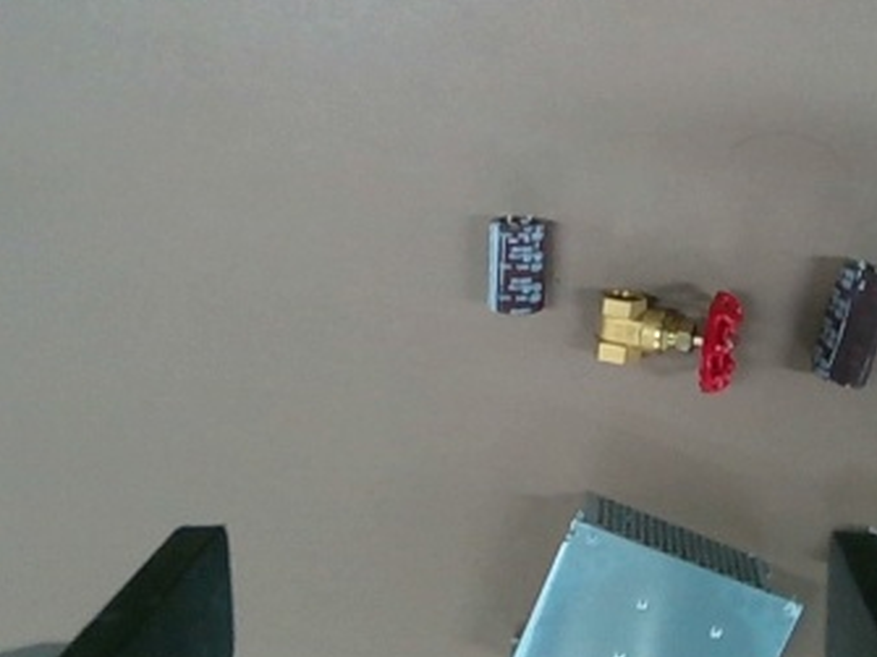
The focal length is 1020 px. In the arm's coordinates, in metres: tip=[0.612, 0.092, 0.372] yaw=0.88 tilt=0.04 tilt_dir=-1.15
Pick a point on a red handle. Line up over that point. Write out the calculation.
Red handle: pixel (726, 315)
Spot straight below the gripper: (585, 232)
Offset right in the image: about 0.070 m
Offset up in the image: about -0.037 m
Image right, in the arm's axes = (cos(yaw), sin(yaw)) = (cos(0.88), sin(0.88)) = (0.637, 0.771)
Image up, in the arm's axes = (-sin(yaw), cos(yaw)) = (-0.771, 0.637)
Move = offset right * image right + offset up * image up = 0.070 * (0.637, 0.771) + (-0.037) * (-0.771, 0.637) = (0.073, 0.030) m
New position = tip + move = (0.612, 0.092) + (0.073, 0.030) = (0.685, 0.122) m
Distance to move = sqrt(0.073^2 + 0.030^2) = 0.079 m
Lined up to begin with (within 0.02 m)? 0.079 >= 0.02, so no
